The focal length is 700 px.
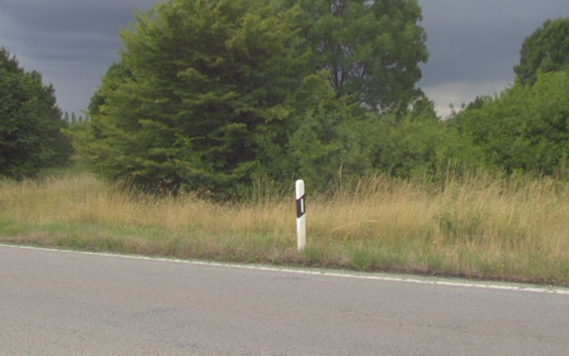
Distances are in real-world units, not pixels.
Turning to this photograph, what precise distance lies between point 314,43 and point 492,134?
7034 millimetres

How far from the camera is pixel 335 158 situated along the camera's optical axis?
55.8ft

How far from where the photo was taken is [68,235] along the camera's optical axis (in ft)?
38.3

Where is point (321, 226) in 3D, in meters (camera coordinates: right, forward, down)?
(0.58, 11.22, 0.73)

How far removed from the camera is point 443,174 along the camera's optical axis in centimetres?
1640

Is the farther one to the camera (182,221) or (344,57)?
(344,57)

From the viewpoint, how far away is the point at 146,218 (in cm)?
1521

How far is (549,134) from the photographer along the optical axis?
19.3 metres

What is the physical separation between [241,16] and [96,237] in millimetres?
9518

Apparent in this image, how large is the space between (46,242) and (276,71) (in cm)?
917

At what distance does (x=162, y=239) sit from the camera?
1085 cm

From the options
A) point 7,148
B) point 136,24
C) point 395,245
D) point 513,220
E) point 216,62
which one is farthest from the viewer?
point 7,148

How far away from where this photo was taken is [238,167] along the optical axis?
61.7 ft

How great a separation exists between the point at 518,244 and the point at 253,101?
956 centimetres

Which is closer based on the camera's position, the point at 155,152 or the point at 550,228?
the point at 550,228

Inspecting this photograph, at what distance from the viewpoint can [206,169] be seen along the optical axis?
59.3 ft

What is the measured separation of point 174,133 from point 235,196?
102 inches

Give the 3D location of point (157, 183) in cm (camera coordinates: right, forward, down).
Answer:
(-340, 1869, 13)

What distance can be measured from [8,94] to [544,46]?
30570mm

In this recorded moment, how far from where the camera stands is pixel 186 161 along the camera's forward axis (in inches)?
721

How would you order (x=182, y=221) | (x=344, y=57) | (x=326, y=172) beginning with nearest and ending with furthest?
1. (x=182, y=221)
2. (x=326, y=172)
3. (x=344, y=57)

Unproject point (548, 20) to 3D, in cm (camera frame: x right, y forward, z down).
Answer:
(1644, 4327, -956)

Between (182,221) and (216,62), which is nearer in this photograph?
(182,221)
